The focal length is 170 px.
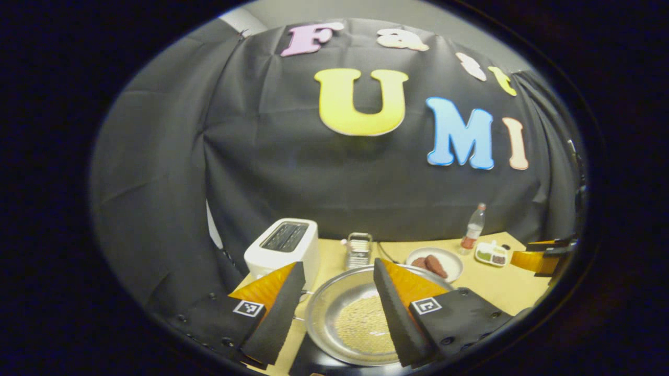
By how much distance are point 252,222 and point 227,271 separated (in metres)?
0.32

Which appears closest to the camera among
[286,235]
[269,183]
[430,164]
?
[286,235]

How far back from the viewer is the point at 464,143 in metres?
0.47

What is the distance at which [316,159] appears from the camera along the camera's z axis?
573 millimetres

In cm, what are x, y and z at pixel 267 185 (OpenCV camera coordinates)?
(-25.9, -2.1, 61.5)

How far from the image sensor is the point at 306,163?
1.907 ft

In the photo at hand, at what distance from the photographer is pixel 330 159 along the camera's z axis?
0.57 metres

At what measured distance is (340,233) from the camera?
0.65 meters

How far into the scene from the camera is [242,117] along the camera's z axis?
54.6cm

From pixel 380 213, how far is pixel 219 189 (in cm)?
66.7

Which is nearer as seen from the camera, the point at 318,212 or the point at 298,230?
the point at 298,230

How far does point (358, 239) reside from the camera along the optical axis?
0.54 meters

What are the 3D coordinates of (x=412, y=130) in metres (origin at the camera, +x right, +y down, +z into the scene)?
(0.276, -0.236, 0.504)

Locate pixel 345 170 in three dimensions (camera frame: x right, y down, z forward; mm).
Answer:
(42, -78, 576)

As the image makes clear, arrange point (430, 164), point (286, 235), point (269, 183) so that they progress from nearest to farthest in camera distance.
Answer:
point (286, 235), point (430, 164), point (269, 183)

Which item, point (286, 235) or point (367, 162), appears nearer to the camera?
point (286, 235)

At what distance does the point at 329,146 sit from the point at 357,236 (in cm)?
36.0

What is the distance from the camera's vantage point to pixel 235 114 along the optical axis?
541 mm

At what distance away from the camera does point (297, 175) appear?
596 mm

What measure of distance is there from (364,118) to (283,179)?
1.265 feet

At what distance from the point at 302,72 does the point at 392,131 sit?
43.0cm

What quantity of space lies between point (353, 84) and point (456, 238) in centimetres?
84.6

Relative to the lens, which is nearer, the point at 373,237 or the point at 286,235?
the point at 286,235
